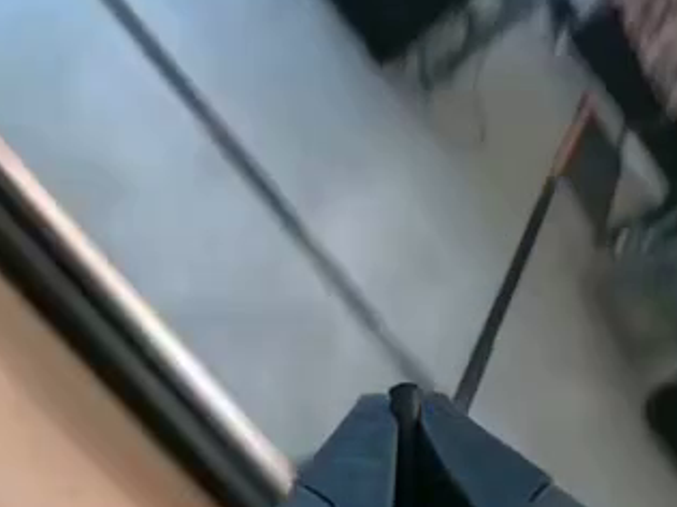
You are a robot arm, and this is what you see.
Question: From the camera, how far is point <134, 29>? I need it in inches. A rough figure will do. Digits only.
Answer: 71

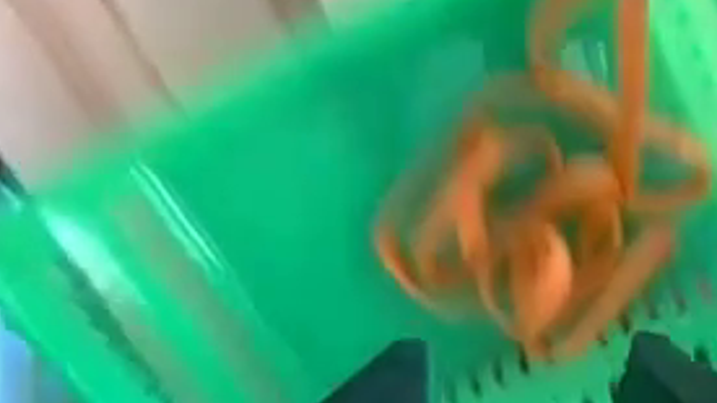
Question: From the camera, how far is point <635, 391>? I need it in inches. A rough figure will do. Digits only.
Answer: 4

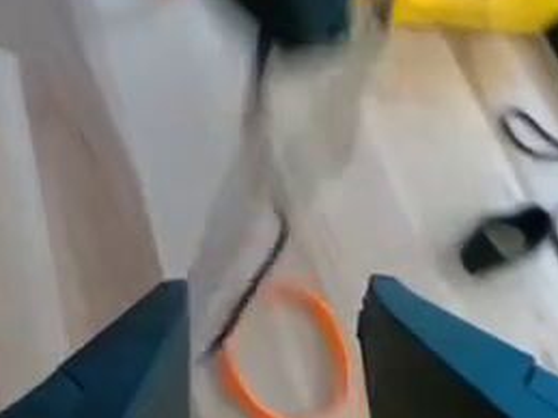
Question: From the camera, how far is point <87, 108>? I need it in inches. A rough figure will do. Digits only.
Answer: 12

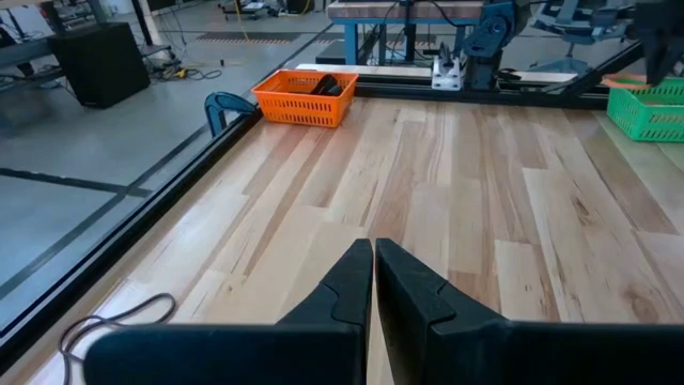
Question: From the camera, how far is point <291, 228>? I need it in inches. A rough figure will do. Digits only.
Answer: 15

